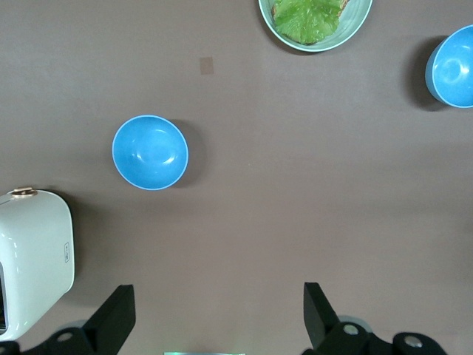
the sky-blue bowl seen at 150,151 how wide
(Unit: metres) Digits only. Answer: 0.133
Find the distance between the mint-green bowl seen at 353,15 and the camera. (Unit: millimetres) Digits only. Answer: 505
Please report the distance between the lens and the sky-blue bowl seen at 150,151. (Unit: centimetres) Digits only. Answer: 55.1
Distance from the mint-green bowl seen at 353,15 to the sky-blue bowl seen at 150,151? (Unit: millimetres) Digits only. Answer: 446
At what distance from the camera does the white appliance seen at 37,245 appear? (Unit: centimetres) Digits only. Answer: 48.1
